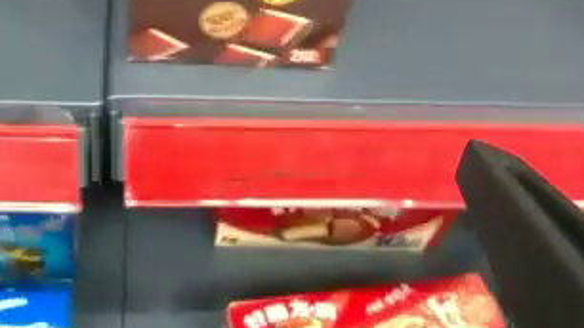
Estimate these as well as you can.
Give an estimate of the distance between the spot at (521, 20) and the spot at (363, 184). I need it in cm. Just the number. Answer: 11.8
Nearer to camera: the spot at (193, 290), or the spot at (363, 184)? Answer: spot at (363, 184)
Tell me how far it is between the spot at (413, 147) and the spot at (12, 157). I need it in cm. Just the number. Answer: 17.5
Camera distance of the spot at (138, 126)? I need it in cm. Just the number. Answer: 25.5
What's the depth of the spot at (413, 147) in this frame? I need it in cm. Just the number. Answer: 29.0
If I'm looking through this camera, how far away is the spot at (489, 203)? I need it in cm. Just the number. Answer: 12.2
camera to the spot at (521, 20) distance pls
I need it in cm. Just the number. Answer: 33.2
Is the gap between the camera and the spot at (12, 157) smaller than 10 cm? Answer yes or no. Answer: No.
